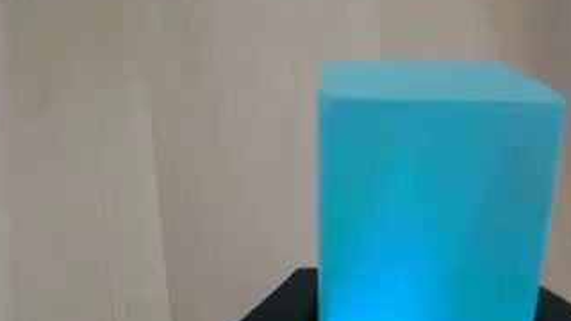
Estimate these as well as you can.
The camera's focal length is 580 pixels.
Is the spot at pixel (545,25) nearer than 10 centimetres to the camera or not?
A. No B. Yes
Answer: A.
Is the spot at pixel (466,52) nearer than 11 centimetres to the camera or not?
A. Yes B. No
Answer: B.
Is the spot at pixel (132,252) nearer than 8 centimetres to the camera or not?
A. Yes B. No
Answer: B.
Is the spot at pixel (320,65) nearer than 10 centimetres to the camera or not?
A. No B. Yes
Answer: A.
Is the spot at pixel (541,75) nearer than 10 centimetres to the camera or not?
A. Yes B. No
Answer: B.
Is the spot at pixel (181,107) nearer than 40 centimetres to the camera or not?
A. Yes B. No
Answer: A.
